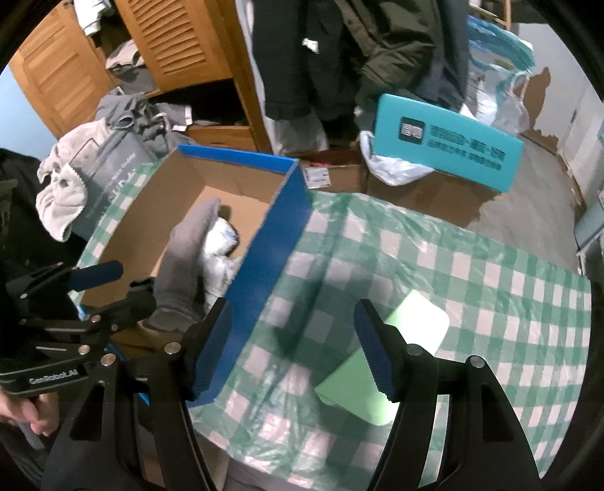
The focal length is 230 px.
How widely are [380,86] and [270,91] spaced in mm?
268

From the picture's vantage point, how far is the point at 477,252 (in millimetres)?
259

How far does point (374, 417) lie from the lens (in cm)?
20.5

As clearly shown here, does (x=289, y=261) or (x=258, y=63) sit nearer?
(x=289, y=261)

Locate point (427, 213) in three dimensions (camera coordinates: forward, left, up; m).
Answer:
(0.551, -0.364, 0.083)

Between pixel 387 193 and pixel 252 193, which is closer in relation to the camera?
pixel 252 193

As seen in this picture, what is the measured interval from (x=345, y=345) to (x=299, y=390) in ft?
0.25

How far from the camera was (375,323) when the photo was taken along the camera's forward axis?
91 millimetres

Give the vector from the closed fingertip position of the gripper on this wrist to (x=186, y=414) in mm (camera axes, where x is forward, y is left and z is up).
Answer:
(-81, 31, -12)

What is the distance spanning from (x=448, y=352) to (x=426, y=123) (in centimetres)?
39.7

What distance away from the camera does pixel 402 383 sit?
0.06 metres

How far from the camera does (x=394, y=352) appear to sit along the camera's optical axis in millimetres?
72

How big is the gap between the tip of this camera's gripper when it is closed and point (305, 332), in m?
0.15

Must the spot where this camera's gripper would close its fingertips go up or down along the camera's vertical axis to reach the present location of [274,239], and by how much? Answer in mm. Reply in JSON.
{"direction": "up", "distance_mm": 42}

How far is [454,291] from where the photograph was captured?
0.841ft

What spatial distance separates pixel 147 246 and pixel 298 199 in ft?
0.86

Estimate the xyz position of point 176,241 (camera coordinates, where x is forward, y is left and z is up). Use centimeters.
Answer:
(27.7, 15.2, 0.4)

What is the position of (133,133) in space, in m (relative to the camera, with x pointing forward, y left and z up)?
(0.495, 0.455, 0.317)

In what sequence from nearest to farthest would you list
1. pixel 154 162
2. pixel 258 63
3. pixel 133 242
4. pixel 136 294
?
pixel 136 294, pixel 133 242, pixel 258 63, pixel 154 162

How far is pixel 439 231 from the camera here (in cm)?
28.3

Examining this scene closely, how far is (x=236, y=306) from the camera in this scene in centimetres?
21.8

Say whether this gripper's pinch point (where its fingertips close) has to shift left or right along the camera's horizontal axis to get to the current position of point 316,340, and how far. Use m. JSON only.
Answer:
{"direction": "right", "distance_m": 0.026}

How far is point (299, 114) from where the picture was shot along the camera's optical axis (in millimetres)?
504

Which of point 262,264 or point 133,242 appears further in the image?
point 133,242

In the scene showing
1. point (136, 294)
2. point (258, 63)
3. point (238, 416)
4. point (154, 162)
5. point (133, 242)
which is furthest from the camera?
point (154, 162)

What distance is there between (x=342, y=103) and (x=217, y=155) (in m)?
0.34

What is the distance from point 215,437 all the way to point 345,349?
20.7 centimetres
